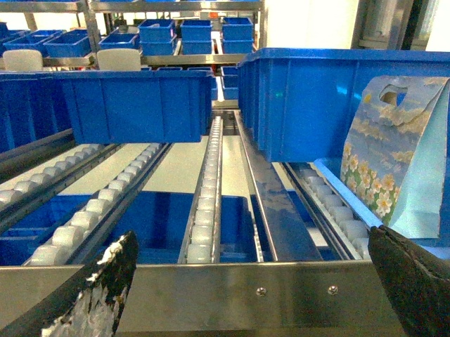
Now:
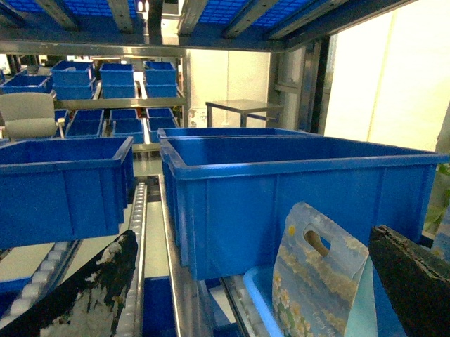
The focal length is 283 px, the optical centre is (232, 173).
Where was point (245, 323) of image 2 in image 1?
[312, 195]
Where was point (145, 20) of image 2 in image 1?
out of view
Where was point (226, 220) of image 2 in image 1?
[302, 105]
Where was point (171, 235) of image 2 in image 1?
[247, 139]
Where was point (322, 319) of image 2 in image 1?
[389, 161]
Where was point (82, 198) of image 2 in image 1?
[173, 105]
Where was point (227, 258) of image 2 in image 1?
[300, 143]
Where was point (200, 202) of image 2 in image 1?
[281, 83]
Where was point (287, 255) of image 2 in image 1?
[360, 124]
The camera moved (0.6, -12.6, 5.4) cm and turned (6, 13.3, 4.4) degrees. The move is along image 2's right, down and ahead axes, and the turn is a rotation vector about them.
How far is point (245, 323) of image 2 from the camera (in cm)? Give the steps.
Same point in image 1: (312, 195)
Lens distortion: small
Without the rotation = (312, 195) rotated by (-6, -13.3, -4.4) degrees = (247, 220)
Shift in y = 220 - 323 = -103 px
Pixels from centre = 220 - 173 = 47 px
Depth = (focal length × move down - pixels from centre × move ahead) / shift = (283 × (-12.6) - 47 × 5.4) / (-103) = (-3565.8 - 253.8) / (-103) = -3819.6 / (-103) = 37.1 cm
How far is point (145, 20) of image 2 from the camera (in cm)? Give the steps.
Same point in image 1: out of view, so can't triangulate
Estimated depth ≈ 82.7 cm
